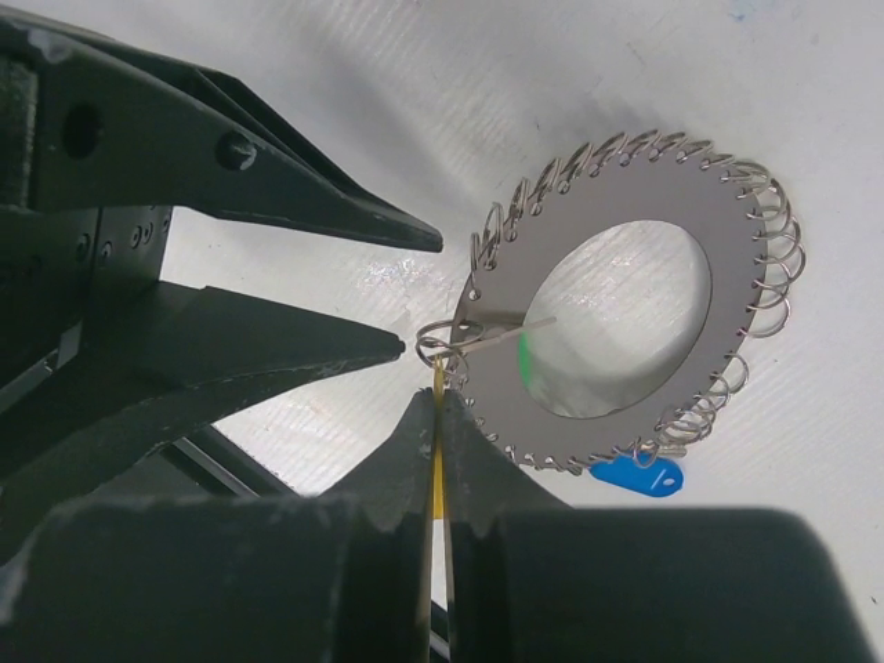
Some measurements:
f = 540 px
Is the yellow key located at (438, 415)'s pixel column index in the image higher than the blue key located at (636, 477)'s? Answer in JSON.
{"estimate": "no"}
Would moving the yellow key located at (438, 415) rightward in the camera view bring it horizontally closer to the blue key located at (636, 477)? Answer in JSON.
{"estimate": "yes"}
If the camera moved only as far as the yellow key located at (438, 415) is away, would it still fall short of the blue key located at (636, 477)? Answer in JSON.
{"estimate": "yes"}
